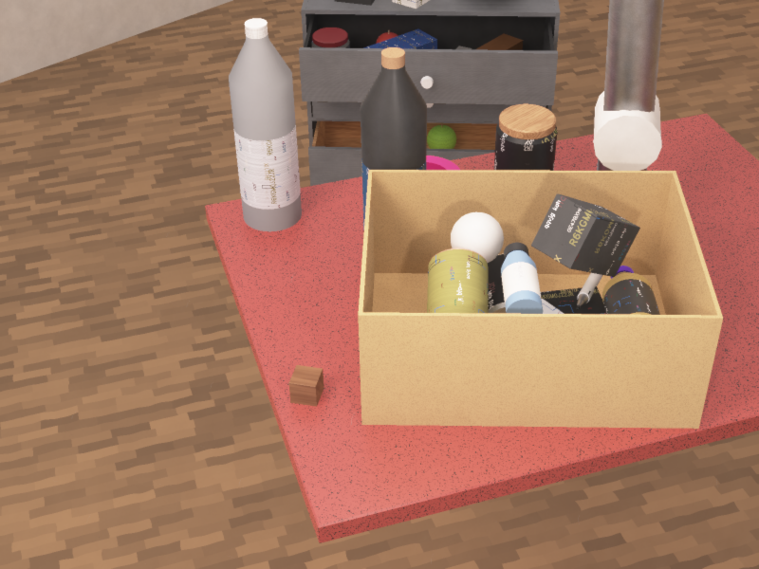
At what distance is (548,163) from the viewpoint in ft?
5.502

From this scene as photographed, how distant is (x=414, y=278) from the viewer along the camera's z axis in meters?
1.589

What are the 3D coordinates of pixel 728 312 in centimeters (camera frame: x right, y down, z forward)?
(46.5, 3.7, 152.5)

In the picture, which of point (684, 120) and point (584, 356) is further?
point (684, 120)

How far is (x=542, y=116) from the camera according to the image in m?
1.667

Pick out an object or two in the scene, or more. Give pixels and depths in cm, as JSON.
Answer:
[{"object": "bottle", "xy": [265, 133], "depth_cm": 158.6}, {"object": "ball", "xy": [478, 235], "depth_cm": 140.4}]

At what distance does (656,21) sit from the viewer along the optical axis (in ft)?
4.713

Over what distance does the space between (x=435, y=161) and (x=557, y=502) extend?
0.968 meters

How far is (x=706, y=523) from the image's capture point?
2.355m

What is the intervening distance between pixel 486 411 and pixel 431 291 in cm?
15.8

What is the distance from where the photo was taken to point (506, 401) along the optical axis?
52.71 inches

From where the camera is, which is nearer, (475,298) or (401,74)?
(475,298)

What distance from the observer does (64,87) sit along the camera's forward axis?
3885 millimetres

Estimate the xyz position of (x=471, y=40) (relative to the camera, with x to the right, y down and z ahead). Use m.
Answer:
(0.222, -0.592, 2.769)

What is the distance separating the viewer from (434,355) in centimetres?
129.8

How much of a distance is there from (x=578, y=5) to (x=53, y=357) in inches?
99.17

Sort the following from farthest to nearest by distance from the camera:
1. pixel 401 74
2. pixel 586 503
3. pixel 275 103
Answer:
pixel 586 503 → pixel 275 103 → pixel 401 74

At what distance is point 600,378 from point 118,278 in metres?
1.975
